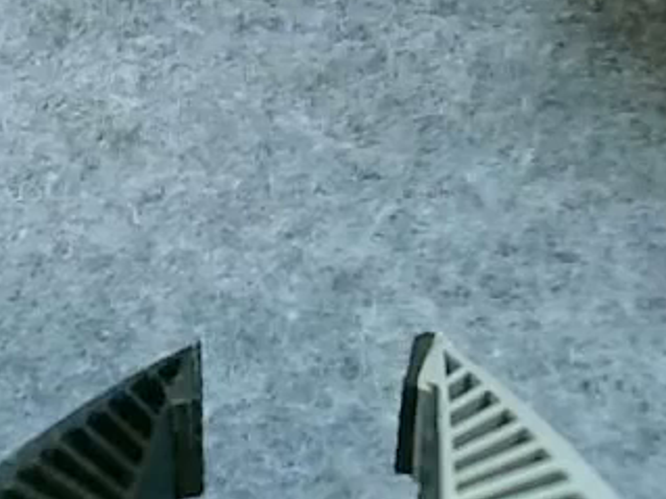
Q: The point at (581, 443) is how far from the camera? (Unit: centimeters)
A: 13.8
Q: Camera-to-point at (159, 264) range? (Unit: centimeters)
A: 14.8
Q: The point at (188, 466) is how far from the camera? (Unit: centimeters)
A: 11.5
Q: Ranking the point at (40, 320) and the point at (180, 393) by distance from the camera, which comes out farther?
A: point at (40, 320)
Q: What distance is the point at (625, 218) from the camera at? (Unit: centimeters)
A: 14.6
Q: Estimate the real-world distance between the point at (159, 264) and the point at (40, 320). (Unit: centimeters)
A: 2.1
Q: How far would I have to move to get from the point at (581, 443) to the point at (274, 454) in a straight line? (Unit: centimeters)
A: 4.4
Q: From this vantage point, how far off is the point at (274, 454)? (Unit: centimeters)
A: 14.0
